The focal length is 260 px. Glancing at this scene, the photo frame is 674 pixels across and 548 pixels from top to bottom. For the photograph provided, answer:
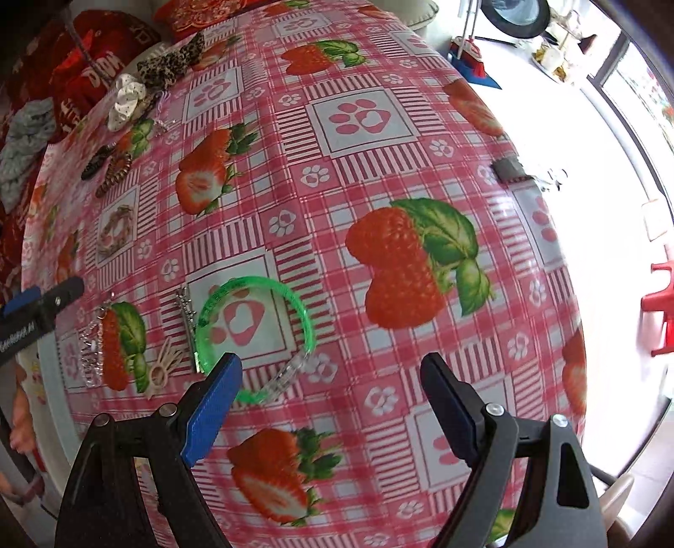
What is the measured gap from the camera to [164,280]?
6.75 inches

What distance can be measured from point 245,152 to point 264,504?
27.1 centimetres

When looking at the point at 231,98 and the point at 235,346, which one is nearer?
the point at 235,346

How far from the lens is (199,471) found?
0.479ft

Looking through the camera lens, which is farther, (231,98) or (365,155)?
(231,98)

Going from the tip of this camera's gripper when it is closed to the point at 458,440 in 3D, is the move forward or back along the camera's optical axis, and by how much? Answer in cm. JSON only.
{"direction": "back", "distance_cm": 6.2}

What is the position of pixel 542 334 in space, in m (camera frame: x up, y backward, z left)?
(-0.033, -0.133, -0.147)

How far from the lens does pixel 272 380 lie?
0.491 ft

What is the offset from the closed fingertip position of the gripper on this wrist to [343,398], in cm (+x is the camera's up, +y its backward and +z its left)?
(-2.9, -1.4, -0.7)

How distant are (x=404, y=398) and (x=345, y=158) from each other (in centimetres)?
16.2

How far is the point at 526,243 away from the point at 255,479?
25.5 cm

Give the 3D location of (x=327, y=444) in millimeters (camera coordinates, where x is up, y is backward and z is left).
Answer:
(-97, -140, 1)

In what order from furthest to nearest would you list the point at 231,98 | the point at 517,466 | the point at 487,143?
1. the point at 231,98
2. the point at 487,143
3. the point at 517,466

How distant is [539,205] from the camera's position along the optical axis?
0.147 metres

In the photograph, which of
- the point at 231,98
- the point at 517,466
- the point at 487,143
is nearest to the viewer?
the point at 517,466

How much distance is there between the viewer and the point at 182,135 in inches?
7.73

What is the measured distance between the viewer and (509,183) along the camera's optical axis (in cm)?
15.2

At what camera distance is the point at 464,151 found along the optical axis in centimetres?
15.9

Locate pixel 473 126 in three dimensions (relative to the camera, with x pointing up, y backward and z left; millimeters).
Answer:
(135, -162, -120)

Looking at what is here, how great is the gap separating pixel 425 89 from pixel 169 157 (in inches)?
9.80

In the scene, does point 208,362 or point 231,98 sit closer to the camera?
point 208,362

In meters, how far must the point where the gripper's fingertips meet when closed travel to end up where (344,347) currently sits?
0.020

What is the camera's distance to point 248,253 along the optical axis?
16.5 centimetres

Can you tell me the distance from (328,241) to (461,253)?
0.279ft

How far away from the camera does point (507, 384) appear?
0.132 metres

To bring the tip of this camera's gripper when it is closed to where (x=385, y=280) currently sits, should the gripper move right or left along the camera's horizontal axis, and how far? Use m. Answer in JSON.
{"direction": "right", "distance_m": 0.032}

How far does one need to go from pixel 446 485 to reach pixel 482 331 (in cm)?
11.0
